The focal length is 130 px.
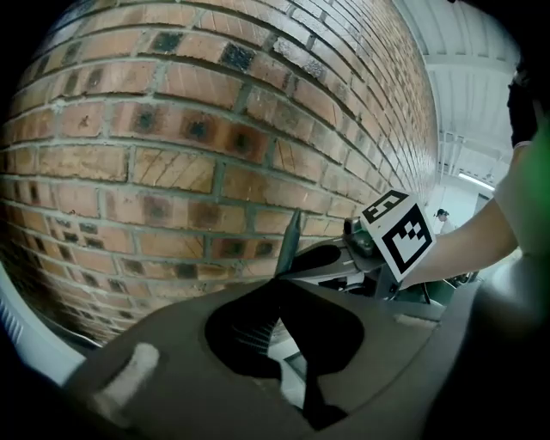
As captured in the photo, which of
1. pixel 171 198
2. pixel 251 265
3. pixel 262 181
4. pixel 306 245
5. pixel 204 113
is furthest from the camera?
pixel 306 245

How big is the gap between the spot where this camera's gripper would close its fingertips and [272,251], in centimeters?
16.9

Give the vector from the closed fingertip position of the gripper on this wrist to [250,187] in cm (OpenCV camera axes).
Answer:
(-4.9, -10.1, 8.8)

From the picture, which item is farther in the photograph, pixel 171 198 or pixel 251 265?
pixel 251 265

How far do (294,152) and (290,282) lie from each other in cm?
19.6

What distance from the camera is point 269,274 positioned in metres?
0.305

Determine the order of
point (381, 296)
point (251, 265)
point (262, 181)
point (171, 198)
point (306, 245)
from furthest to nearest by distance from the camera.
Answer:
1. point (306, 245)
2. point (251, 265)
3. point (262, 181)
4. point (171, 198)
5. point (381, 296)

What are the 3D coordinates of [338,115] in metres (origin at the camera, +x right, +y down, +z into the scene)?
(0.124, -0.208, 0.208)

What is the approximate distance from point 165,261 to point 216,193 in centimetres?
15.2

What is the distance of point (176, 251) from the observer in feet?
0.596

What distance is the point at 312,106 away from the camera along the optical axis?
181 mm

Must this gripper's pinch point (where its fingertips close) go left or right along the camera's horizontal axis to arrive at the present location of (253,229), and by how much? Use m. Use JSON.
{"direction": "left", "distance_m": 0.051}

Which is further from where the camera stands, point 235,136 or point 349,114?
point 349,114

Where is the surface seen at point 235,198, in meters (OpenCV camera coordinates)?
(-0.065, -0.031, 0.194)

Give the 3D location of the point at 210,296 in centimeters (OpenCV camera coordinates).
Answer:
(-3.6, 4.3, 6.0)

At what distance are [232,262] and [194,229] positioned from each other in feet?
0.330

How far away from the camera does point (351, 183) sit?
305 mm

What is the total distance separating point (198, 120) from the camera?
0.418ft

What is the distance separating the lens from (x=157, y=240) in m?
0.160

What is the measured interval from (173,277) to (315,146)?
36.3 cm

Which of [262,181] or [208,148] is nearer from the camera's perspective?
[208,148]

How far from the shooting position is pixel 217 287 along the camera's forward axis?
25.2 centimetres

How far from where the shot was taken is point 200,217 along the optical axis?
0.181 m

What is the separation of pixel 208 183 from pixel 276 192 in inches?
4.33

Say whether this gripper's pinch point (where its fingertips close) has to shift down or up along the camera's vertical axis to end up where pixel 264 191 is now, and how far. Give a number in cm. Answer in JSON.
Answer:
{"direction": "up", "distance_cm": 9.8}

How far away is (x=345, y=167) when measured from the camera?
0.273m

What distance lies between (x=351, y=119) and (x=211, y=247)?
0.391 m
